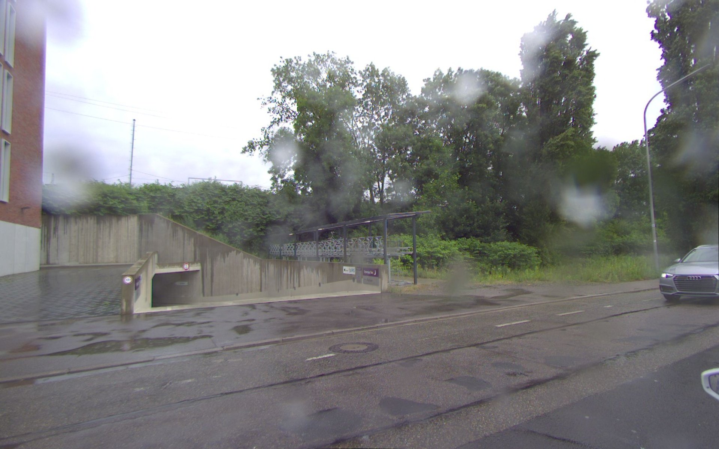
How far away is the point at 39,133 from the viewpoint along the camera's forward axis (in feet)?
77.7

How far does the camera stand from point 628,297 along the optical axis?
33.0ft

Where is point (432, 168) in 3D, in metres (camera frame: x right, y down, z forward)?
(7.32, -5.94, 38.50)

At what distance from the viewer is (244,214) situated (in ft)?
118

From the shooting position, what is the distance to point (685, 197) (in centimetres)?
2765

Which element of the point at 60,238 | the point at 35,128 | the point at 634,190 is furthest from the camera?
the point at 634,190

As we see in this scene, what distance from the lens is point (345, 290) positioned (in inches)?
633

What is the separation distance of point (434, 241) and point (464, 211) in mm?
9479

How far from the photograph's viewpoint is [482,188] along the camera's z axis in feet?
136

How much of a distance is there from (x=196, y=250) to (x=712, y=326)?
31.6 metres

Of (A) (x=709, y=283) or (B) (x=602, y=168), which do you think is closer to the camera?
(A) (x=709, y=283)

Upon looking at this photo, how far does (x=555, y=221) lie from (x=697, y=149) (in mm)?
14827

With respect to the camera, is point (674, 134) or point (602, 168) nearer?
point (674, 134)

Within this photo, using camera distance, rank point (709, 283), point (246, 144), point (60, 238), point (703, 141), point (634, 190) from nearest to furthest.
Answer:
point (709, 283)
point (703, 141)
point (60, 238)
point (246, 144)
point (634, 190)

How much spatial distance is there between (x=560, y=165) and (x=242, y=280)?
3406 centimetres

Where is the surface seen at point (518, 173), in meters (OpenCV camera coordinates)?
(19.42, -6.36, 45.71)

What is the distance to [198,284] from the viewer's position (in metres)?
30.8

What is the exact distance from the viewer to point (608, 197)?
183 ft

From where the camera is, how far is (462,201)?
123 ft

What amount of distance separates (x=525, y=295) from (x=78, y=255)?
3488 centimetres

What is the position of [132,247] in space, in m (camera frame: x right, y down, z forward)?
(-20.44, 1.78, 32.78)

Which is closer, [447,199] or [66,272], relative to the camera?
[66,272]

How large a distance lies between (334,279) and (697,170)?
30122 millimetres
